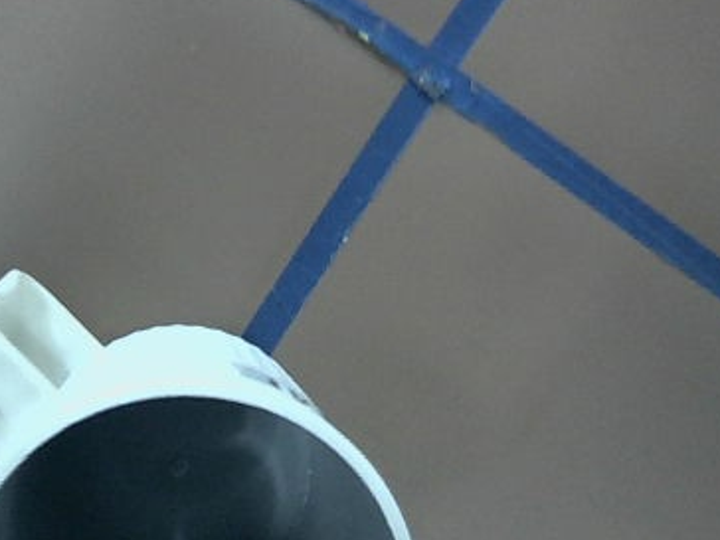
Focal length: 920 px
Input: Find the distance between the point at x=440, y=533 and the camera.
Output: 10.5 in
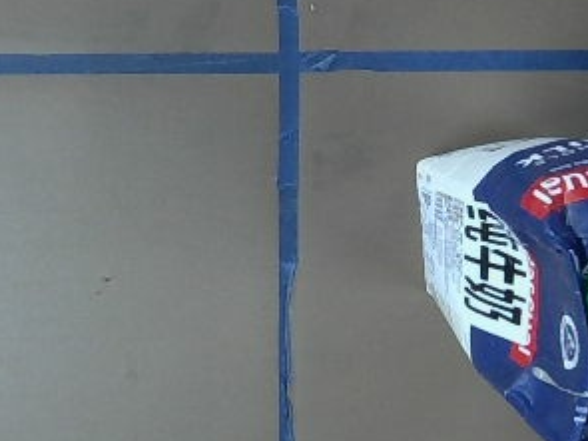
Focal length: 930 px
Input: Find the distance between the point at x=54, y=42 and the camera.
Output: 17.9 in
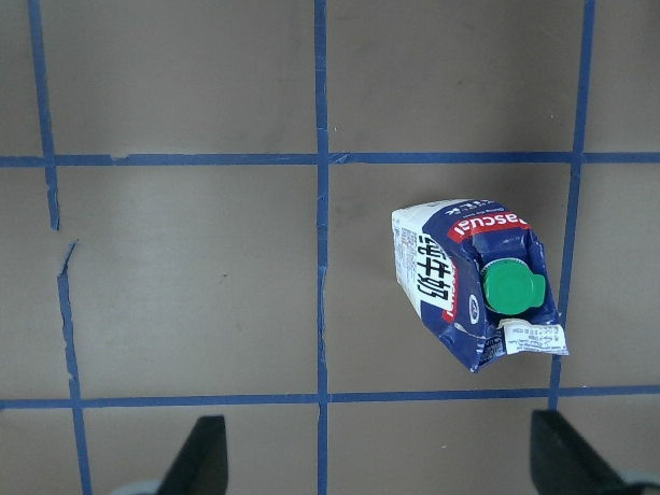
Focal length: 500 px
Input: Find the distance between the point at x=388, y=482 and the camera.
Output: 21.0 in
